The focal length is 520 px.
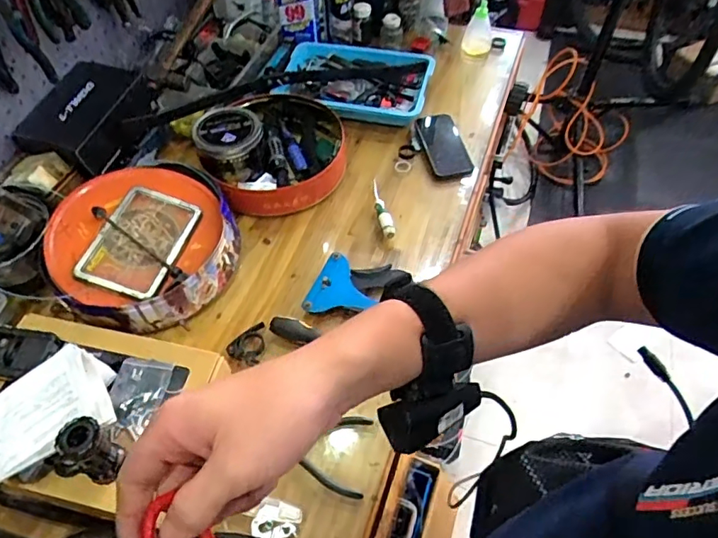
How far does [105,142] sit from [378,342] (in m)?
0.88

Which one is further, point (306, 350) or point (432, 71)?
point (432, 71)

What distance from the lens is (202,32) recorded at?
1.16 meters

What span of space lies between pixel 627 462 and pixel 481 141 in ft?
2.87

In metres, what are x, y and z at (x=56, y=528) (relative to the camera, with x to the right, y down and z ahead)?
(-0.381, 0.327, 0.656)

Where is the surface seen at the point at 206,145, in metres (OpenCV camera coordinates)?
(-0.275, -0.222, 0.937)

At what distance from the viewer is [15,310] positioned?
848 mm

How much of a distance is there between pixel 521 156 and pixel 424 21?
957 millimetres

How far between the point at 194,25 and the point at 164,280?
2.134 feet

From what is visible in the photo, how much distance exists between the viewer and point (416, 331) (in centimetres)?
30.7

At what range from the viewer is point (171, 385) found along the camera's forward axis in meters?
0.69

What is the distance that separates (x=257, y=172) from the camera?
98.4 cm

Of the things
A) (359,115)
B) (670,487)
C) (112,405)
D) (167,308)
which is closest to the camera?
(670,487)

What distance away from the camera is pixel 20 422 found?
617 millimetres

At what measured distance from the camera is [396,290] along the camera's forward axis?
32.6 cm

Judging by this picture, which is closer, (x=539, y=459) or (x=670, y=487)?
(x=670, y=487)

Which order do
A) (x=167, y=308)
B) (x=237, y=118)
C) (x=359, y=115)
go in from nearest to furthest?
(x=167, y=308) → (x=237, y=118) → (x=359, y=115)

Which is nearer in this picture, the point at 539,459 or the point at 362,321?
the point at 362,321

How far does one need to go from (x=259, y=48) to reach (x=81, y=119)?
0.44 meters

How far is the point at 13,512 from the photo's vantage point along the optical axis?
0.66 m

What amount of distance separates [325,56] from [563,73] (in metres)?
1.39

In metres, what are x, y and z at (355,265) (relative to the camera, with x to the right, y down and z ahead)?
(-0.007, -0.007, 0.894)

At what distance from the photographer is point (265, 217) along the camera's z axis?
37.14 inches
